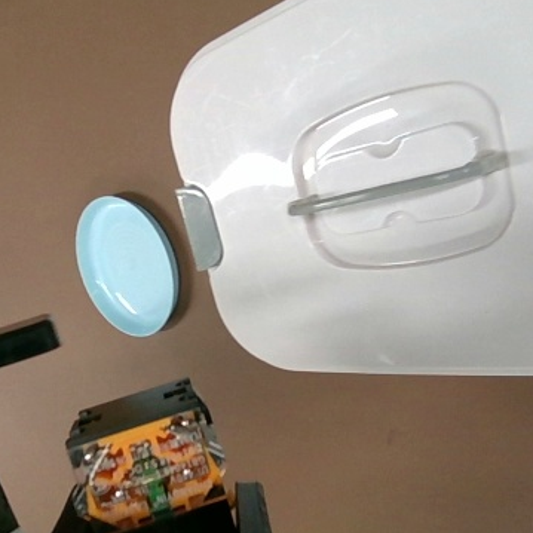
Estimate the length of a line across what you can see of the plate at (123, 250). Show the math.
Real span: about 18.2 cm
Edges: (104, 197), (150, 334)
Span in pixels = sqrt((150 - 104)^2 + (334 - 197)^2) = 145 px
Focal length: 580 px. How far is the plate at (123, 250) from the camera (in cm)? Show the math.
Depth = focal length * real span / span in pixels = 580 * 18.2 / 145 = 72.8 cm
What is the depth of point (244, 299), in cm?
43.7
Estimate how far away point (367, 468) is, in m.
0.592
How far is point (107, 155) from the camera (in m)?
0.716
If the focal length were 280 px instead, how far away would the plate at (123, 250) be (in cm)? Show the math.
Depth = focal length * real span / span in pixels = 280 * 18.2 / 145 = 35.1 cm
